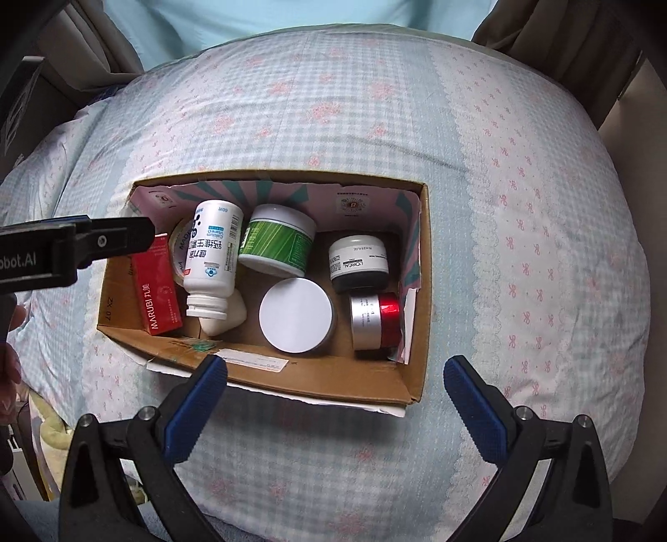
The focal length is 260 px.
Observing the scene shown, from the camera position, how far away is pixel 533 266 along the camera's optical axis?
0.837 feet

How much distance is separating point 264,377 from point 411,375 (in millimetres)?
104

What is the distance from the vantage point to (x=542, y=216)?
0.264 meters

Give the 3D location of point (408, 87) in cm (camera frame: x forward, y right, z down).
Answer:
(31.5, 12.3, -32.5)

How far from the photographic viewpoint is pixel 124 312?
0.219 meters

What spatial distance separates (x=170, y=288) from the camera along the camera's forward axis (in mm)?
235

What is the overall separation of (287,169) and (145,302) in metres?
0.194

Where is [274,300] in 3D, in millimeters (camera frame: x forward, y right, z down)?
(231, -54, 14)

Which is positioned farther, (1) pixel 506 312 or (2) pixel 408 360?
(1) pixel 506 312

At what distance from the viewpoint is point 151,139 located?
1.140 feet

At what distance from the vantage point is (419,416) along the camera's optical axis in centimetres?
23.5

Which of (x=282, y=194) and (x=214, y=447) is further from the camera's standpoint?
(x=214, y=447)

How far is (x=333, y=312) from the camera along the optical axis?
0.746ft

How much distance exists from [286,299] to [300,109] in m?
0.293

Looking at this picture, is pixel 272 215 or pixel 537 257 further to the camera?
pixel 537 257

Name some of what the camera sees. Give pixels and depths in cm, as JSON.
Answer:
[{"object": "cardboard box", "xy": [334, 377], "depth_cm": 18.6}, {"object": "red lid", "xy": [390, 321], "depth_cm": 20.9}, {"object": "white-lidded jar", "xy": [296, 315], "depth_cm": 22.5}, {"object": "white vitamin bottle", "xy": [215, 259], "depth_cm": 19.9}, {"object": "green-labelled jar", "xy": [277, 242], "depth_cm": 21.7}, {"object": "red carton", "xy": [156, 292], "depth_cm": 22.3}]

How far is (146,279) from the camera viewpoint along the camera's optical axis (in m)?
0.213

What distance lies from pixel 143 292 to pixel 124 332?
52 millimetres
